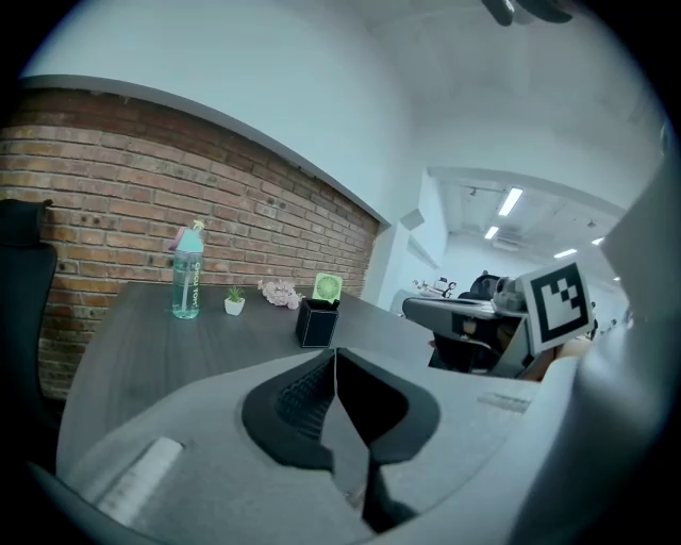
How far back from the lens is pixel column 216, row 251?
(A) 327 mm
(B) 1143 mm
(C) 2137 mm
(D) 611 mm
D
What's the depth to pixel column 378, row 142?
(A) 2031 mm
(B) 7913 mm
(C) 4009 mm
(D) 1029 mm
D
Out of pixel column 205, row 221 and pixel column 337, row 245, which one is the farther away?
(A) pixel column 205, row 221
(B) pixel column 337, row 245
B
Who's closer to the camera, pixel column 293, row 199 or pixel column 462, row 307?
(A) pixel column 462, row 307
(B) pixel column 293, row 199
A
